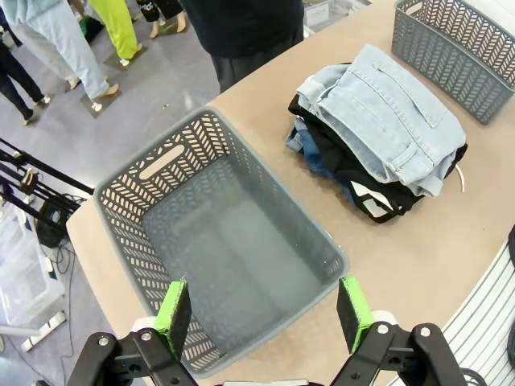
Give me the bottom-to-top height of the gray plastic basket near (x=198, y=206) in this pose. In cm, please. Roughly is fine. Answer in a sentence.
Its top is 11 cm up.
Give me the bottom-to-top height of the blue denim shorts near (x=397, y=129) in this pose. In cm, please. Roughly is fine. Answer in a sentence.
I'd say 14 cm.
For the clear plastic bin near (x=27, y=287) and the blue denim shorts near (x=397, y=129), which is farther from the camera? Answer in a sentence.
The clear plastic bin is deeper.
